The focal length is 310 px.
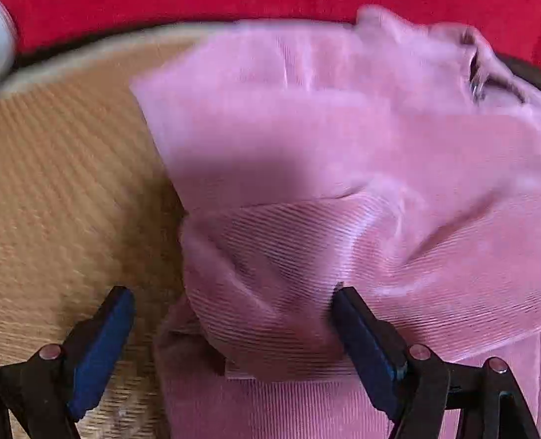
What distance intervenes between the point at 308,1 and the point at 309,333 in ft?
1.297

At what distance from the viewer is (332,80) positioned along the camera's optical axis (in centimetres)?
23.0

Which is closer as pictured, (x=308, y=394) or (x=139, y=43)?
(x=308, y=394)

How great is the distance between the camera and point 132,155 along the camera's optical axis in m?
0.204

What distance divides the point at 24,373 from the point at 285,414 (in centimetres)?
11.4

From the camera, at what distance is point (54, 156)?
0.200m

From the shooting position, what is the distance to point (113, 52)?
0.866ft

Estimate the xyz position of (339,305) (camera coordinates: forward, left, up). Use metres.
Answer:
(0.115, -0.028, -0.034)

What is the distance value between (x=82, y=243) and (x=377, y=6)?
451mm

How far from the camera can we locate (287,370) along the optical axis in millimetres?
114

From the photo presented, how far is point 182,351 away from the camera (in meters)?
0.139

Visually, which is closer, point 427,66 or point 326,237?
point 326,237

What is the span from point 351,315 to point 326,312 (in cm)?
1.4

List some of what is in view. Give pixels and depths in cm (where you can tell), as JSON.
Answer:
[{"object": "pink corduroy garment", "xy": [381, 186]}, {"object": "woven straw mat", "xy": [34, 206], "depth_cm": 18.1}]

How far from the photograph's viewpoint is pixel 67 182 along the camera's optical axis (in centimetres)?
19.1

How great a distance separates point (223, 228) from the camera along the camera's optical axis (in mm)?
128

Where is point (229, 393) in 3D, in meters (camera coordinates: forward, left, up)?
(0.129, 0.017, -0.084)
